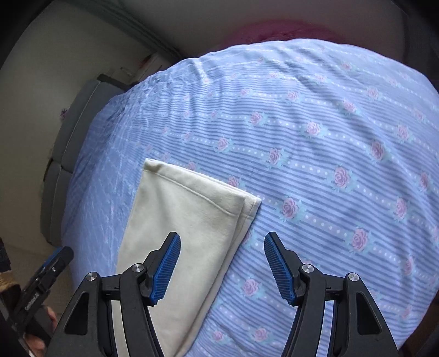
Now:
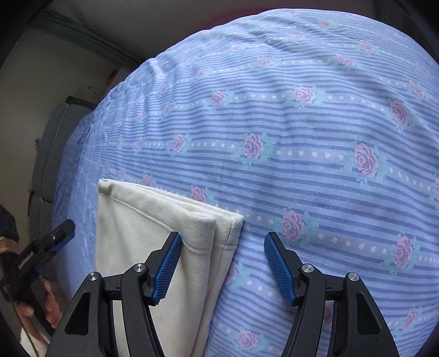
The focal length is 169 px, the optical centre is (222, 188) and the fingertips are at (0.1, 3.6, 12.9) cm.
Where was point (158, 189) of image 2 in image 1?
[202, 173]
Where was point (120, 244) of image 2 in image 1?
[158, 212]
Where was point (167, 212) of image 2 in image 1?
[210, 189]
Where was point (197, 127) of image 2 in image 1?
[239, 135]
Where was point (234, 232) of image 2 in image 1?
[254, 208]
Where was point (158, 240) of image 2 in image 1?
[198, 208]
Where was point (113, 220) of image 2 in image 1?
[155, 192]
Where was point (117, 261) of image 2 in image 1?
[152, 226]
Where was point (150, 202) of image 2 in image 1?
[197, 181]
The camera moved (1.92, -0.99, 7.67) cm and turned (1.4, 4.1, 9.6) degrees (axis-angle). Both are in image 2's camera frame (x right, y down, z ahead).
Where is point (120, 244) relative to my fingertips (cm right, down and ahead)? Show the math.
Same point in image 1: (158, 212)
Lens distortion: too large to triangulate
Depth by eye ≈ 18.4 cm
Right of the camera ≈ -13.4 cm
Down from the camera ≈ 7.4 cm
From the fingertips = (right, down, depth) − fingertips = (-13.4, 7.4, 18.4) − (0.1, 3.6, 12.9) = (-13.5, 3.8, 5.5) cm
Between the fingers? no
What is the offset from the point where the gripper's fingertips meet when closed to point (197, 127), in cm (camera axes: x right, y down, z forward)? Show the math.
Same point in image 1: (239, 135)
Lens distortion: too large to triangulate
Depth by eye ≈ 16.3 cm
Right of the camera ≈ -2.5 cm
Down from the camera ≈ -6.3 cm
From the fingertips = (right, down, depth) − fingertips = (-2.5, -6.3, 16.3) − (0.1, 3.6, 12.9) = (-2.6, -9.9, 3.4) cm
Between the fingers? no
